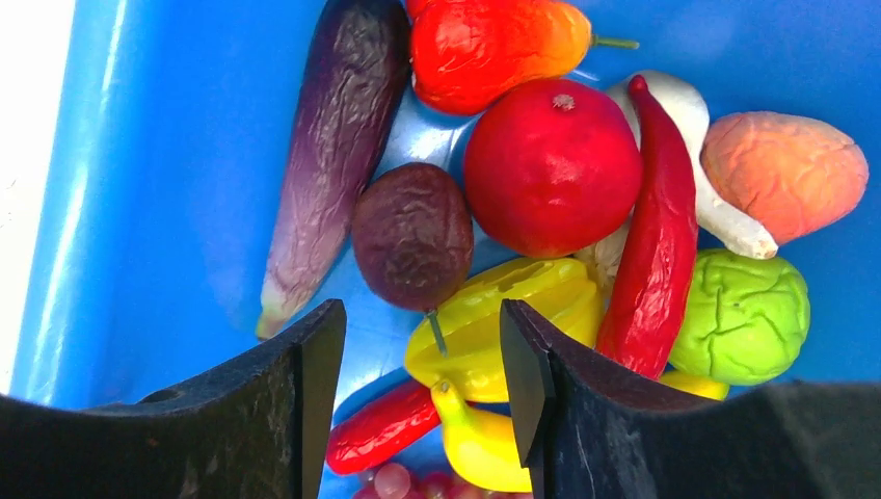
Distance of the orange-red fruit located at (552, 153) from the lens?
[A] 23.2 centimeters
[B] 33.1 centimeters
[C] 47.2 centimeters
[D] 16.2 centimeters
D
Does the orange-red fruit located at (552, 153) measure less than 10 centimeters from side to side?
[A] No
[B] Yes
B
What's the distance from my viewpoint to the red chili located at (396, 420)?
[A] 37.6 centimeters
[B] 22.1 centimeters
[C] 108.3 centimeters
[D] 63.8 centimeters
B
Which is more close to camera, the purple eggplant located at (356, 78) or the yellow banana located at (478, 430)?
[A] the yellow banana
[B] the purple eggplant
B
